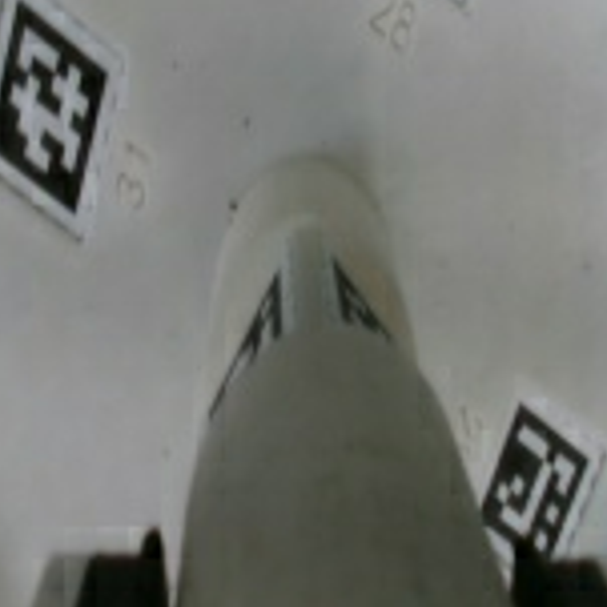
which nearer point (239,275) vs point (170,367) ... Point (239,275).
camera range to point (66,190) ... 141 mm.
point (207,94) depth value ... 138 mm.
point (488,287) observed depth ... 149 mm.
